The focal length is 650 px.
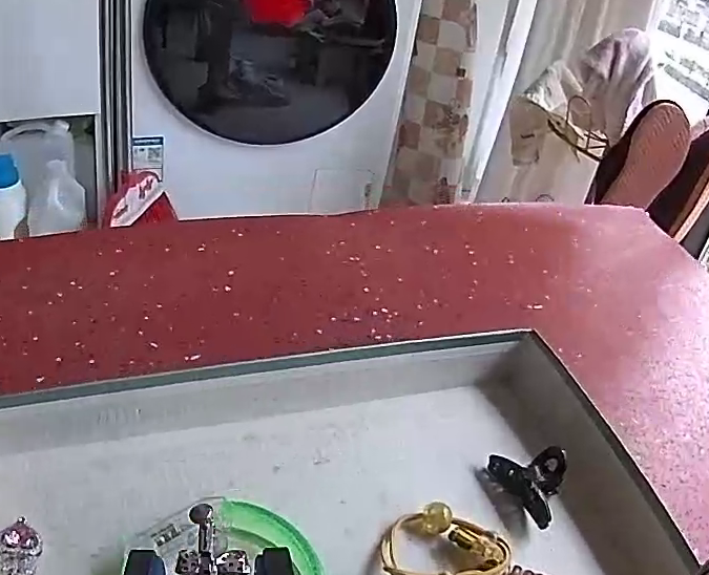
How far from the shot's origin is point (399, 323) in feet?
1.223

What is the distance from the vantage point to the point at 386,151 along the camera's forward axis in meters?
1.435

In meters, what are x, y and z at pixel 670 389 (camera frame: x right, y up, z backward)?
(0.210, -0.056, -0.388)

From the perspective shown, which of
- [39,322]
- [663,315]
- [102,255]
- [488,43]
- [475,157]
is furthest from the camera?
[475,157]

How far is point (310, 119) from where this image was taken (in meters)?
1.310

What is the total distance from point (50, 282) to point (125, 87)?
72.6cm

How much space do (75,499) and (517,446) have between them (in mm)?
210

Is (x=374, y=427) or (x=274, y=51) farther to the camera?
(x=274, y=51)

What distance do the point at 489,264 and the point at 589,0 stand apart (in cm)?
96.3

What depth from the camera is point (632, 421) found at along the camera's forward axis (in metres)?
0.353

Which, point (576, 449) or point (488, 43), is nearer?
point (576, 449)

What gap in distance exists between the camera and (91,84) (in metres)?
1.127

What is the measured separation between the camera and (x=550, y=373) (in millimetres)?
322

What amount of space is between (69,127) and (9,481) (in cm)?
111.6

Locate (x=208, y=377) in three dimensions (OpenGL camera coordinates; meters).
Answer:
(-0.061, -0.037, -0.263)

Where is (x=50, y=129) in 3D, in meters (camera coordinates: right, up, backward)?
(-0.576, 0.333, -1.157)

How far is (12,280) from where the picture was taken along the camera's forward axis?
340 millimetres

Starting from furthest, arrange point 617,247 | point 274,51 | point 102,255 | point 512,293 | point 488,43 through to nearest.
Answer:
point 488,43, point 274,51, point 617,247, point 512,293, point 102,255

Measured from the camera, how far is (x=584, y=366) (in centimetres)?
38.3

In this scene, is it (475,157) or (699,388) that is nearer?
(699,388)

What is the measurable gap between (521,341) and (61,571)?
24.6 cm

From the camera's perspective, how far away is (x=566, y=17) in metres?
1.180

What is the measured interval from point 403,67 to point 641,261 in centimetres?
92.4
